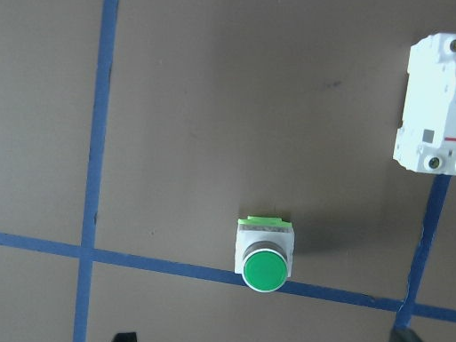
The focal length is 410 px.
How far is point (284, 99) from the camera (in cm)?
27.1
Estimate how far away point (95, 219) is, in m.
0.297
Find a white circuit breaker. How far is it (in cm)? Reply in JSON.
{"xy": [455, 120], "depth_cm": 20.5}
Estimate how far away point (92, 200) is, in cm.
29.4
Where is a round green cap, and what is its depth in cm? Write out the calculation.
Location: (266, 268)
Edge pixels: (244, 270), (286, 270)
Size in the image = 286 - 244 = 42 px
Physical size ≈ 2.4 cm
Depth = focal length · physical size / size in the image = 410 · 2.4 / 42 = 23.4 cm
